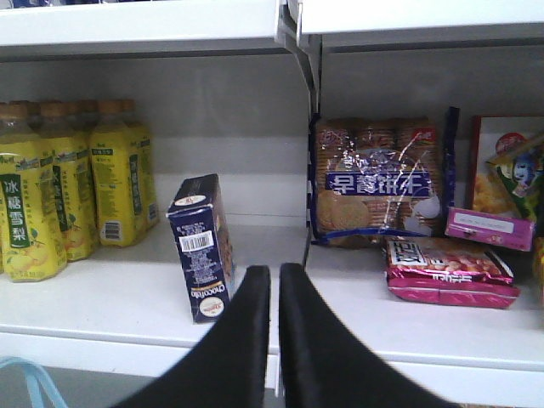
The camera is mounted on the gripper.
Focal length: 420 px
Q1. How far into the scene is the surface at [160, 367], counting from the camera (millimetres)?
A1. About 395 mm

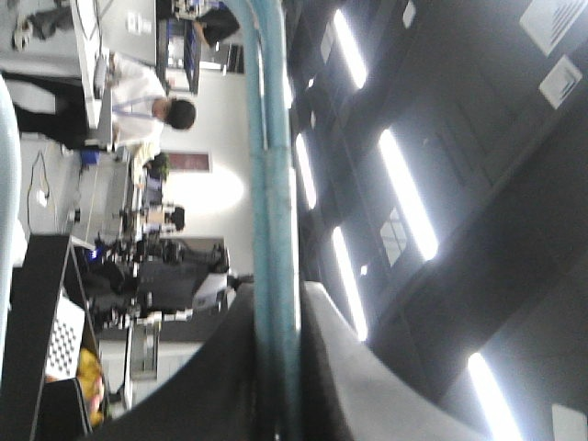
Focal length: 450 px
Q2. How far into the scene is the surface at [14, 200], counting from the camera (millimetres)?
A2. About 232 mm

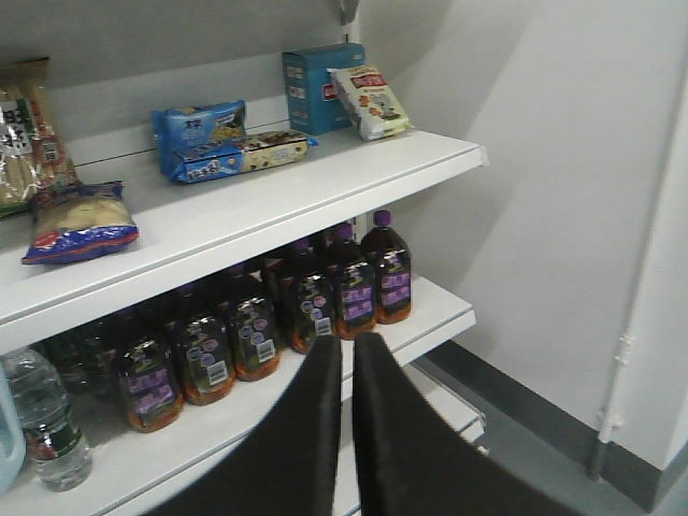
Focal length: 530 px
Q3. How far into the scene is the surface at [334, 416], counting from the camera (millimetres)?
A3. About 87 mm

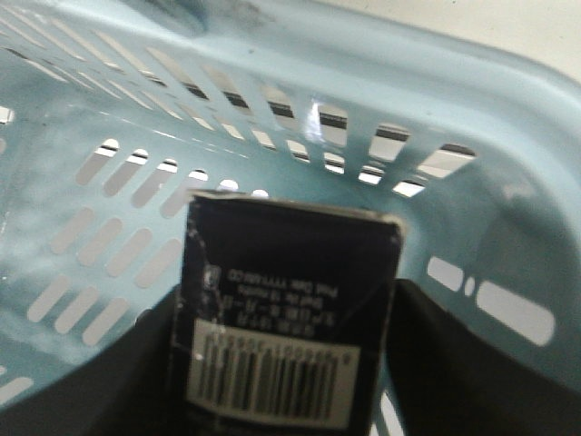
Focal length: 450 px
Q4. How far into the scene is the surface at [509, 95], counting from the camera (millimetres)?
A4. About 80 mm

